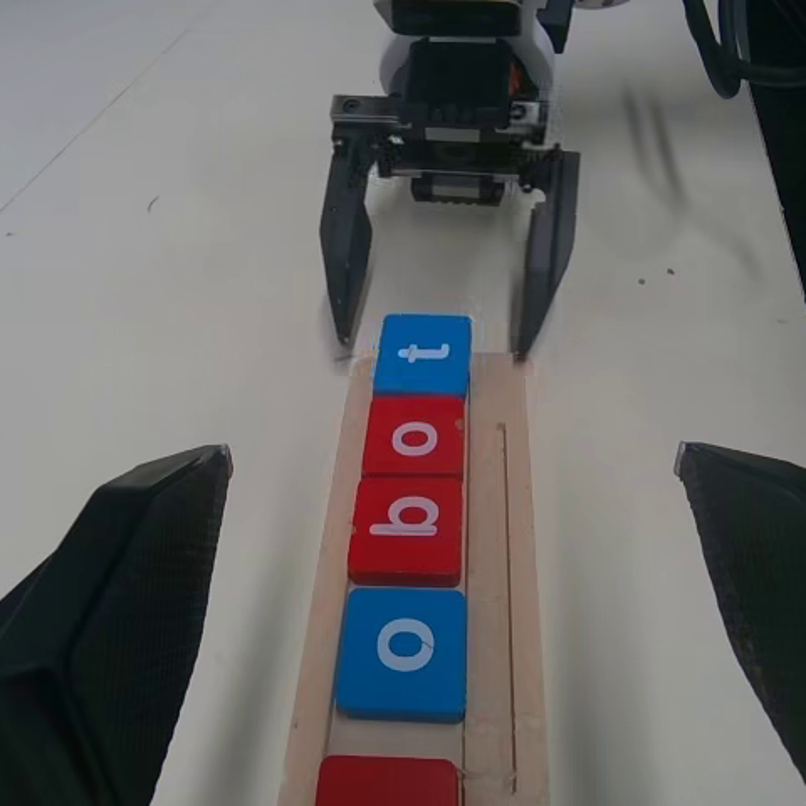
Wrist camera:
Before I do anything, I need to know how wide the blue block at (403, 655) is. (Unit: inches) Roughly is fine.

1 in.

